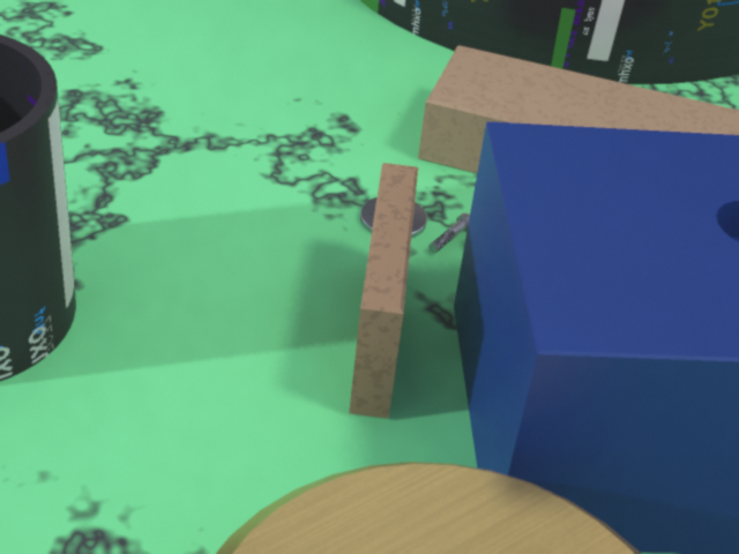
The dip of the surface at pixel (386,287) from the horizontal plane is 0 deg.
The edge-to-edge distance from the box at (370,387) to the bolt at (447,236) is 0.4 in.
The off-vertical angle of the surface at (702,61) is 2 deg.
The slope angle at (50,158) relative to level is 90 deg.
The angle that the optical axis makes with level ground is 39 deg.
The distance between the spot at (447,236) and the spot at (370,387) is 2.7 in.
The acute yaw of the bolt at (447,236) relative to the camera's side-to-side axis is 54 deg.
